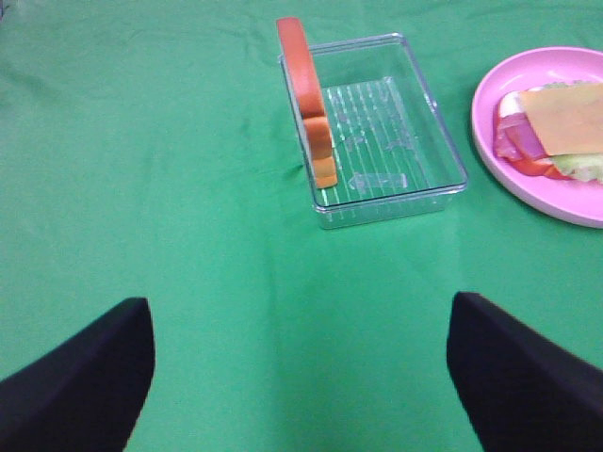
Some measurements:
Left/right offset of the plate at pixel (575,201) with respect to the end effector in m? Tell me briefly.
0.255 m right to line up with the plate.
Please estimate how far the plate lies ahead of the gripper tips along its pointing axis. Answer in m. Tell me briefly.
Around 0.295 m forward.
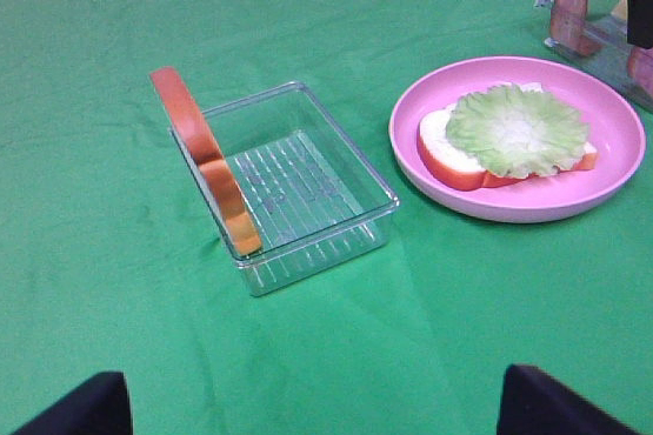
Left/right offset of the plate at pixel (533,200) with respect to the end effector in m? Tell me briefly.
0.188 m right to line up with the plate.
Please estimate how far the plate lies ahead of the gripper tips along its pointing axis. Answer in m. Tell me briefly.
Around 0.364 m forward.
